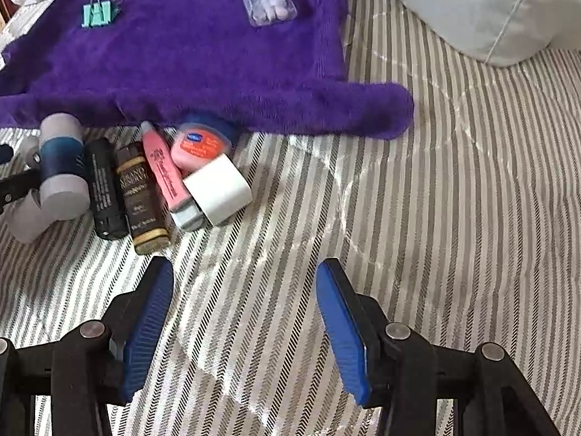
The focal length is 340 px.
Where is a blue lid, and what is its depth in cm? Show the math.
Pixel: (230, 131)
Opposite edges: (186, 116), (239, 137)
Span in the image = √((239 − 186)² + (137 − 116)²) = 57 px
Real span ≈ 3.6 cm
Distance = focal length × real span / span in the image = 340 × 3.6 / 57 = 21.5 cm
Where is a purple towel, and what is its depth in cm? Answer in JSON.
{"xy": [182, 50], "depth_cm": 26.6}
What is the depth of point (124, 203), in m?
0.208
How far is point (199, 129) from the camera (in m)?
0.203
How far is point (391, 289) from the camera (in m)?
0.159
